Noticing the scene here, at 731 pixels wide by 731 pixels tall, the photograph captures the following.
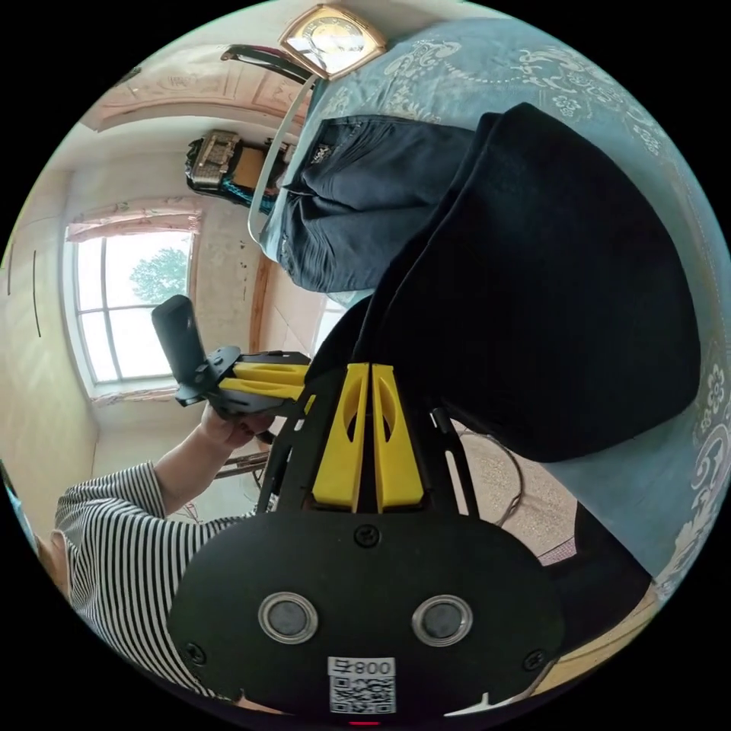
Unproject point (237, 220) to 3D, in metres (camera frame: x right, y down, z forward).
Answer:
(-1.533, -1.767, 1.843)

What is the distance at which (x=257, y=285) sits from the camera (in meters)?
2.487

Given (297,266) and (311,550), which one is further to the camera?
(297,266)

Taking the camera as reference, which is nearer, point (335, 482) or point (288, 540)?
point (288, 540)

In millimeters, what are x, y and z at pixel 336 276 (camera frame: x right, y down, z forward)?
(-51, -150, 314)

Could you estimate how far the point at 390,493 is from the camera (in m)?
0.060

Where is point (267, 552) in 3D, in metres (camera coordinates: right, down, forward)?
(-0.025, 0.045, 0.038)

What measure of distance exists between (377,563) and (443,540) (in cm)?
1.8

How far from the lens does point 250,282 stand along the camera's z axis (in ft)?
7.945

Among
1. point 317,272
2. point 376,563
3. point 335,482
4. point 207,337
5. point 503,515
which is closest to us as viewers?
point 376,563

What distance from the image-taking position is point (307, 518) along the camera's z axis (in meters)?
0.047

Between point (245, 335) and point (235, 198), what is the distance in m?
1.900

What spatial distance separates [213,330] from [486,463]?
337.4cm

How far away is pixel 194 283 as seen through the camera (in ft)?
6.674

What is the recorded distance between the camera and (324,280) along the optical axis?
0.347 meters

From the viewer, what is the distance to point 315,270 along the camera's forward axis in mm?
371

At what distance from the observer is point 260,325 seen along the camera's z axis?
9.174 ft

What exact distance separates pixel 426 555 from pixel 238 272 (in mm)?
3079

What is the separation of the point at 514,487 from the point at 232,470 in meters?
1.154

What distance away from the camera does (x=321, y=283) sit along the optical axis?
35.2 cm

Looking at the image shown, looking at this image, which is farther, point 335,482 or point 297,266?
point 297,266

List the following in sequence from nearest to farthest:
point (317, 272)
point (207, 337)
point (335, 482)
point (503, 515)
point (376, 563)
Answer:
point (376, 563), point (335, 482), point (317, 272), point (503, 515), point (207, 337)

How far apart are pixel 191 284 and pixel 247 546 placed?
3.189 meters
